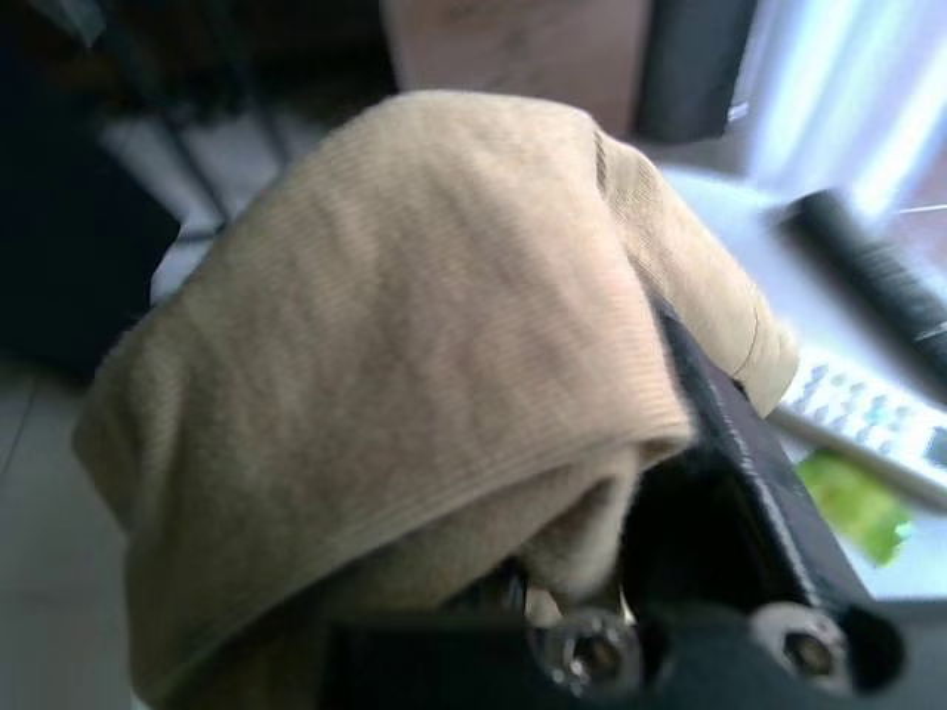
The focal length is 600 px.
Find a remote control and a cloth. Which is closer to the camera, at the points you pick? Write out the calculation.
Remote control: at (872, 406), depth: about 26.0 cm
Cloth: at (385, 312), depth: about 5.8 cm
Depths: 5.8 < 26.0
Closer: cloth
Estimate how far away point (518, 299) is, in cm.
5.7
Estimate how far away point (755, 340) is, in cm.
12.1
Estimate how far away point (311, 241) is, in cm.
6.2
